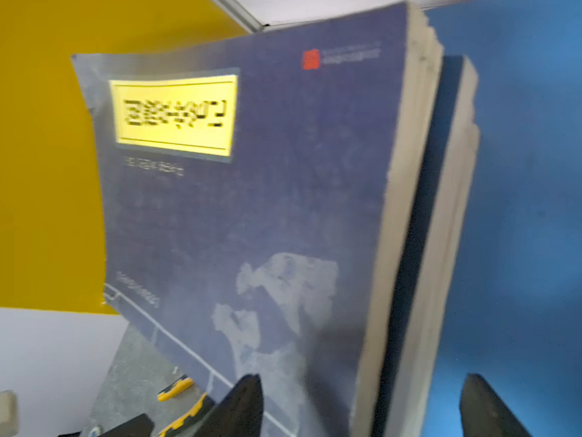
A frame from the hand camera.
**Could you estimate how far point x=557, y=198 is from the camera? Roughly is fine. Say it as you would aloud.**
four inches

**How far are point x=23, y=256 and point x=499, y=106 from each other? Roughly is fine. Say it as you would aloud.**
nine inches

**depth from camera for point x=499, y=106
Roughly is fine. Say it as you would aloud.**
five inches

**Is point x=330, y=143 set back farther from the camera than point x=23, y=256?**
no

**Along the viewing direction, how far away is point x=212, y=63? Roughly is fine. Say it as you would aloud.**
five inches

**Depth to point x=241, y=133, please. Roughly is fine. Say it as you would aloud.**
five inches

